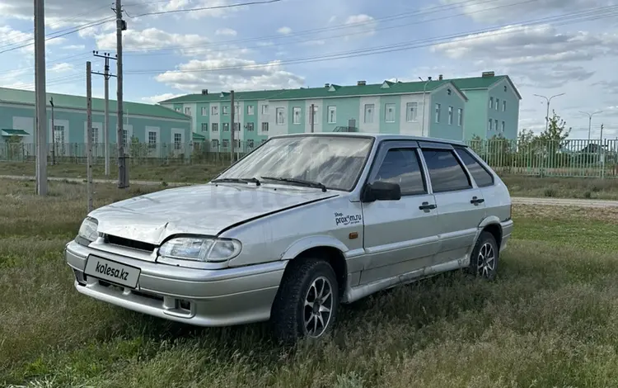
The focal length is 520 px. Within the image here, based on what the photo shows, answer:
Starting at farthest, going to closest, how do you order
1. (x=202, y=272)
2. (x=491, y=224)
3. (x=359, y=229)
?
(x=491, y=224), (x=359, y=229), (x=202, y=272)

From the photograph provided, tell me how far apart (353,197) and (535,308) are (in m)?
1.82

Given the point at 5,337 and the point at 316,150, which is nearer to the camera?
the point at 5,337

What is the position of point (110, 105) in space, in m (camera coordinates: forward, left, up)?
(60.41, 22.95, 10.26)

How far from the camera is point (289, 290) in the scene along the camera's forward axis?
3541 mm

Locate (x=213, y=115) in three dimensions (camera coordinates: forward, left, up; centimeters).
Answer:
(6925, 1274, 1034)

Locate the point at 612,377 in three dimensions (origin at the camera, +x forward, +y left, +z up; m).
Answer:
(3.25, -1.89, -1.14)

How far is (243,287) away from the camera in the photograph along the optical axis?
3.28 m

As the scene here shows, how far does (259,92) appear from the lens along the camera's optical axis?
2584 inches

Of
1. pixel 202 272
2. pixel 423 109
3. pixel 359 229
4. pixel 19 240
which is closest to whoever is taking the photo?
pixel 202 272

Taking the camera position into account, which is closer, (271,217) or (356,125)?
(271,217)

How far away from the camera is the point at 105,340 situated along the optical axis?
12.0 ft

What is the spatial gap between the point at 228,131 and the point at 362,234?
64.9 m

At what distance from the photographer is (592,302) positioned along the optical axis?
4617 mm

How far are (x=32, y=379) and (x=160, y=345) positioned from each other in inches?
30.3

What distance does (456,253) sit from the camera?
5320mm

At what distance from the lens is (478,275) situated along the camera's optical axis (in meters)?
5.61

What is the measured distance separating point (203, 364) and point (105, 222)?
1.27 meters

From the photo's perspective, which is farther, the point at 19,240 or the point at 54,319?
the point at 19,240

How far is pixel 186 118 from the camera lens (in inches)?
2576

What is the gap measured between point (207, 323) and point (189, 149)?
46.2 m

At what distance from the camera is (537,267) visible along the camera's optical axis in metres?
6.43

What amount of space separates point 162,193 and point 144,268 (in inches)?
53.2
